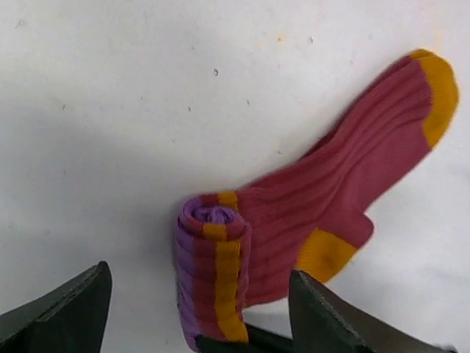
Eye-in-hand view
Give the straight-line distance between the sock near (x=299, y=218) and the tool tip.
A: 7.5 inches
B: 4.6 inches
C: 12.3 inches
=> B
